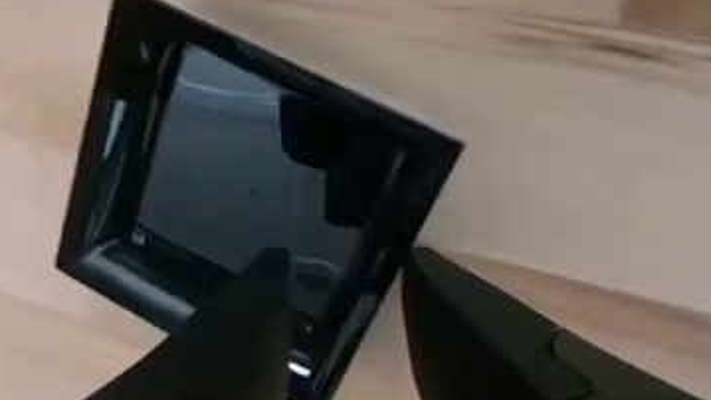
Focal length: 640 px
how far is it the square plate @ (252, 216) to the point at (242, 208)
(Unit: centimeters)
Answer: ~0.2 cm.
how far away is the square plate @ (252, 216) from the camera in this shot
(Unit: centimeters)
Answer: ~11.4 cm.
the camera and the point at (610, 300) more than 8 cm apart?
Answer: Yes.
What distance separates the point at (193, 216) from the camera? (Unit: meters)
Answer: ~0.117 m.
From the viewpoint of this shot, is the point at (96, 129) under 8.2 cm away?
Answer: No.
